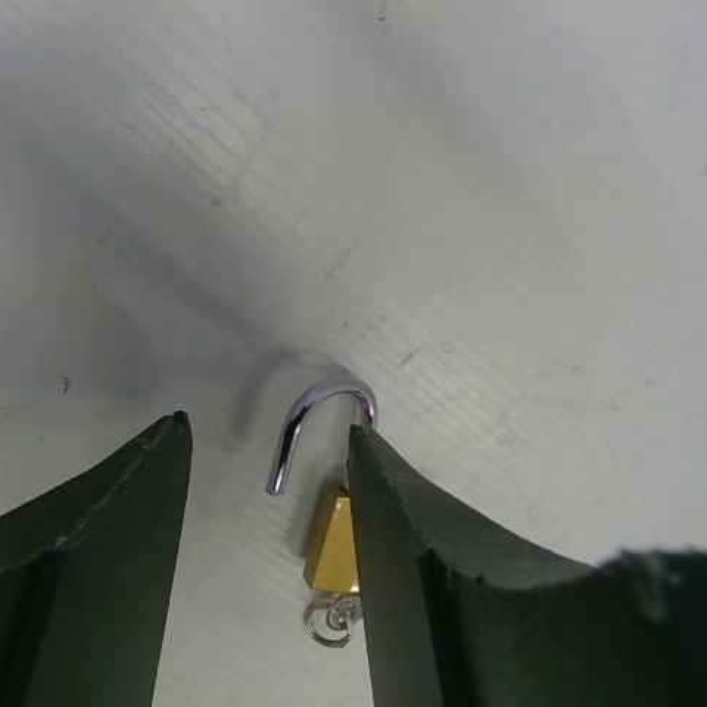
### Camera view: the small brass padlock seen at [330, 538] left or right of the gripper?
Hmm, right.

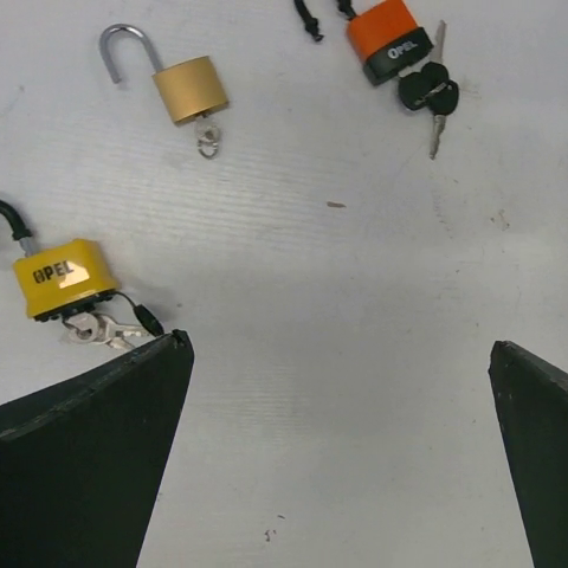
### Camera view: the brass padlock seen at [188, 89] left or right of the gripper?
Hmm, left.

